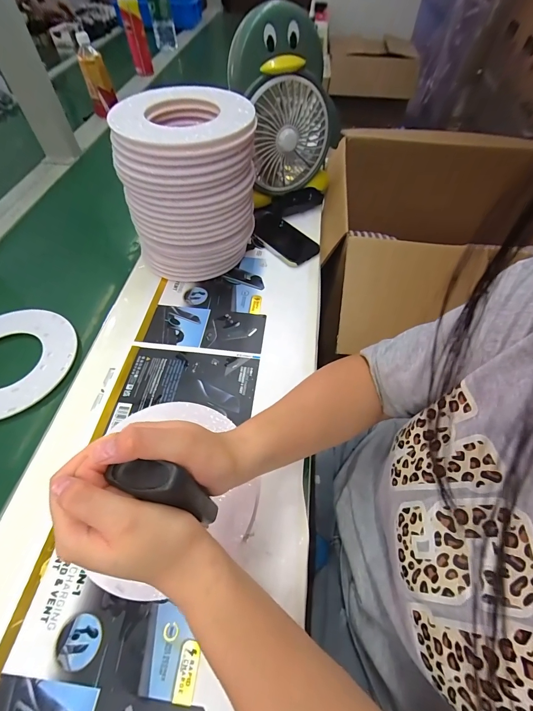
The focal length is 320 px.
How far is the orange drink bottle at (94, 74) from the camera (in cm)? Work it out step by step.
Edge pixels: (77, 31), (106, 117)
Physical span ≈ 26.6 cm
Span in the image = √((106 − 77)² + (117 − 31)²) = 91 px
Distance from the camera = focal length × physical span ÷ span in the image = 320 × 26.6 ÷ 91 = 93.5 cm
